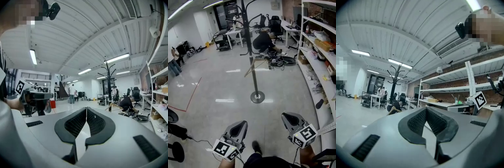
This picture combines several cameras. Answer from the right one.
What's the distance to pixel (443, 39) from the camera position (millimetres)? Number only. 1131
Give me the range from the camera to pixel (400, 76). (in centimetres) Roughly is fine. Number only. 484
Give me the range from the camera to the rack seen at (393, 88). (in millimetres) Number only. 814
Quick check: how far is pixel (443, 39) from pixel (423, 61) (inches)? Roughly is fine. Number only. 58
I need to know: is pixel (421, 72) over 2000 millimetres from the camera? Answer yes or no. Yes
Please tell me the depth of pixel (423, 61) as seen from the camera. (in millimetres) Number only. 2479
